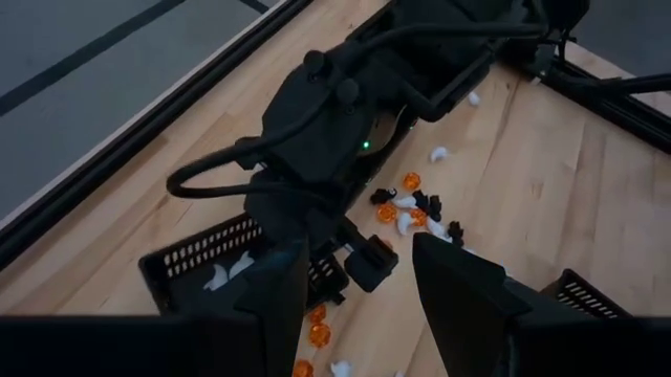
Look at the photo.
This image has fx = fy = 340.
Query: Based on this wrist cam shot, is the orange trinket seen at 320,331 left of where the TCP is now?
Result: yep
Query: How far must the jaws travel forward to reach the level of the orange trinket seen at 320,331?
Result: 18.1 cm forward.
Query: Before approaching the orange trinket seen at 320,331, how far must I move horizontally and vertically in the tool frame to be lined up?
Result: 2.9 cm left, 19.7 cm down.
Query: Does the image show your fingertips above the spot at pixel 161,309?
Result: Yep.
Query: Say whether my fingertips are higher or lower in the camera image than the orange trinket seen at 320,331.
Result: Higher.
